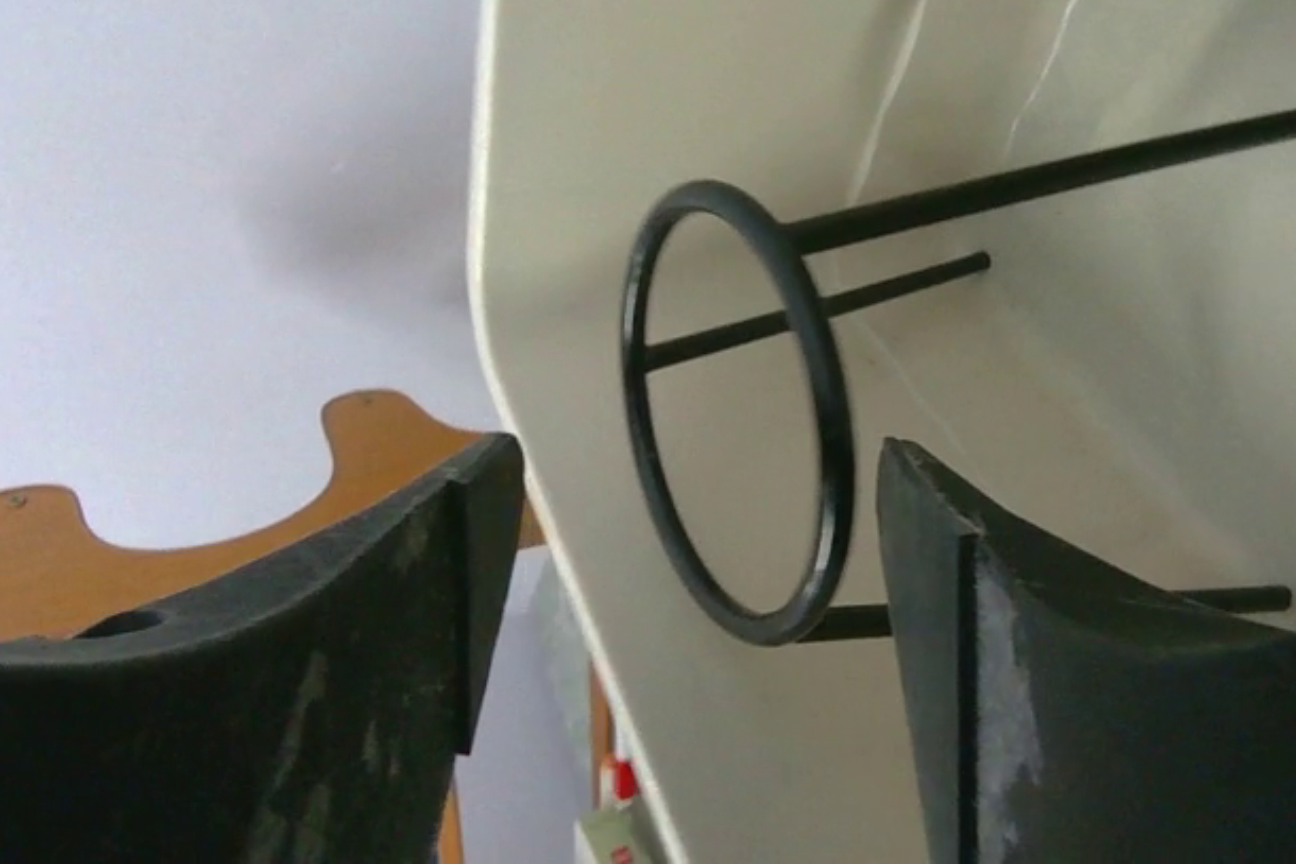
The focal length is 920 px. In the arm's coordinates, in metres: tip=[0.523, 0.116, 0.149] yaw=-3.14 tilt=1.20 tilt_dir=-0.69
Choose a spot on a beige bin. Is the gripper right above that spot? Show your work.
Beige bin: pixel (1199, 398)
Spot straight below the gripper: (1246, 368)
Error right in the picture ≈ -0.011 m
Error up in the picture ≈ -0.010 m
Picture right, in the arm's axes = (cos(yaw), sin(yaw)) = (cos(-3.14), sin(-3.14)) = (-1.000, -0.002)
Picture up, in the arm's axes = (-sin(yaw), cos(yaw)) = (0.002, -1.000)
Move = error right × picture right + error up × picture up = -0.011 × (-1.000, -0.002) + (-0.010) × (0.002, -1.000) = (0.011, 0.010) m
Goal = tip + move = (0.523, 0.116) + (0.011, 0.010) = (0.534, 0.126) m
Length of the move = √(0.011² + 0.010²) = 0.015 m
Lined up (within 0.02 m)? 0.015 < 0.02, so yes
